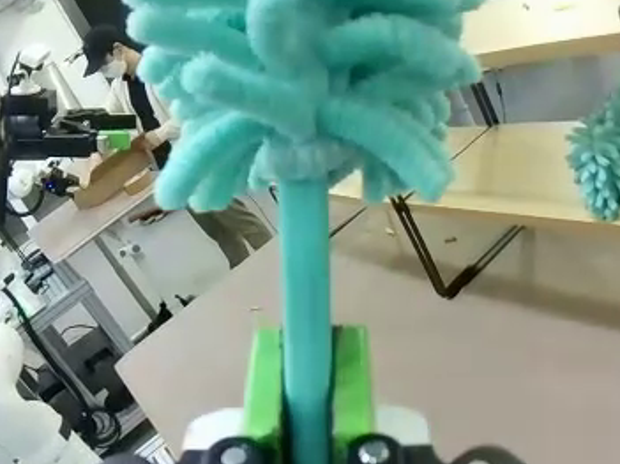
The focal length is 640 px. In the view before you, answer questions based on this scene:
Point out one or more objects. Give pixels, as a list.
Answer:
- shelves [566, 14]

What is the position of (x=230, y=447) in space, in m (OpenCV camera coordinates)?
(-0.013, 0.036, 0.104)

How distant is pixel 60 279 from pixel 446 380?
6.739 ft

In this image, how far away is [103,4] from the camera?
19.316 feet

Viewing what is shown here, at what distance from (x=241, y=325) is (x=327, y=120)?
3.360ft

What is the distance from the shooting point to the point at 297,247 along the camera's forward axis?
0.118 metres

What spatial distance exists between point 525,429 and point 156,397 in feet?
2.115

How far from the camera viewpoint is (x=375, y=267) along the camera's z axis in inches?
41.10

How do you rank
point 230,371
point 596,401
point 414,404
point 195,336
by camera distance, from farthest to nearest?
point 195,336, point 230,371, point 414,404, point 596,401

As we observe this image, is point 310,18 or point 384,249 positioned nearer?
point 310,18

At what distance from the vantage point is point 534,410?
0.618 meters

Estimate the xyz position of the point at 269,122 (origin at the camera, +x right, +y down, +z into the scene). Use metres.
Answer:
(-0.007, -0.018, 0.104)

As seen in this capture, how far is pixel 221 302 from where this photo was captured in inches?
48.62

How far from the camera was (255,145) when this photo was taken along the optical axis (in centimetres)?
11.3

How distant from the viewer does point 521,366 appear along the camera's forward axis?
2.237ft

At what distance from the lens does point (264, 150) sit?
0.112 metres

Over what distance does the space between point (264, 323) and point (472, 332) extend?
1.341 feet

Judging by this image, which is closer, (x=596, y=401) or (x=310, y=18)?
(x=310, y=18)
